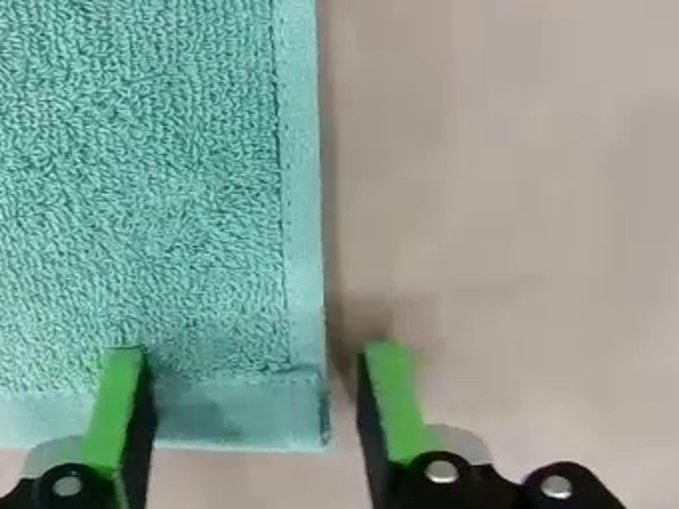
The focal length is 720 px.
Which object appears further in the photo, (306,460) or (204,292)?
(306,460)

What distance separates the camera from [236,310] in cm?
15.0

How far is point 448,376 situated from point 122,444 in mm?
77

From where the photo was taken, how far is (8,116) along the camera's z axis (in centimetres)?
12.7

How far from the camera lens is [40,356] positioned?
151 mm

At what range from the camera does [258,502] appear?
175 millimetres

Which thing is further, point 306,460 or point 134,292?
point 306,460

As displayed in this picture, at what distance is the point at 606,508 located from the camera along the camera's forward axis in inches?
3.96

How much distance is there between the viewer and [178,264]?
145 mm

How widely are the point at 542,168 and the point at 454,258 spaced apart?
0.026 metres

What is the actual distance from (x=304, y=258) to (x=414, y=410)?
0.039 m

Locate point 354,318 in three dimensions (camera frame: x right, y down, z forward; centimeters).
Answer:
(0.3, 1.4, 15.4)

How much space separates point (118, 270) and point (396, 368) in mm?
59

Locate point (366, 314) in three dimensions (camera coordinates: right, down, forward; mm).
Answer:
(6, 13, 154)

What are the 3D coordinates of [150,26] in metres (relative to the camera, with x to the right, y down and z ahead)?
(-0.034, -0.041, 0.123)

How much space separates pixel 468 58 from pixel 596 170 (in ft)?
0.123

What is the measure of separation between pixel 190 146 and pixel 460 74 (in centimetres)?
5.3

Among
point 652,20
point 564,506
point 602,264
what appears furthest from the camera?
point 602,264

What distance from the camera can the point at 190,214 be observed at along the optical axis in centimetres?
14.0

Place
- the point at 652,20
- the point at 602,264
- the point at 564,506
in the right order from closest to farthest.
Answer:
the point at 564,506, the point at 652,20, the point at 602,264

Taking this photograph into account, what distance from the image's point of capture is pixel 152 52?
0.411ft

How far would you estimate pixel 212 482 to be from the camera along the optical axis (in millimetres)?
171
